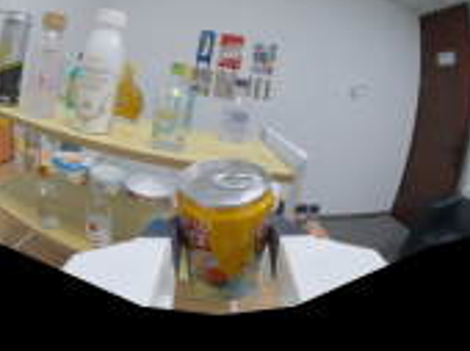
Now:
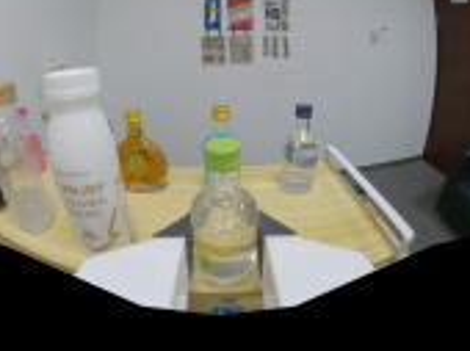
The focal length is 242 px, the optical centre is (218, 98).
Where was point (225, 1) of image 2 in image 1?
[219, 38]
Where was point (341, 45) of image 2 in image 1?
[320, 96]
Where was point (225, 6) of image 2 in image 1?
[218, 43]
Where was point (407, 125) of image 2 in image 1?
[377, 180]
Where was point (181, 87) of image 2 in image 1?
hidden
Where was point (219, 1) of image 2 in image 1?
[214, 37]
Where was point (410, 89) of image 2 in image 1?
[384, 146]
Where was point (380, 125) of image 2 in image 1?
[348, 177]
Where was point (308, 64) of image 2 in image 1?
[285, 109]
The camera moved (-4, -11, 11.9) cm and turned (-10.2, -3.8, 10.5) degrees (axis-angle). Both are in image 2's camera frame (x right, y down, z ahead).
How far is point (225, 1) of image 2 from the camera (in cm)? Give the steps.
In image 1: (219, 38)
Lens distortion: too large to triangulate
Depth by eye ≈ 181.8 cm
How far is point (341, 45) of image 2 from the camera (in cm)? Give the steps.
In image 1: (320, 96)
Lens distortion: too large to triangulate
Depth by eye ≈ 187.1 cm
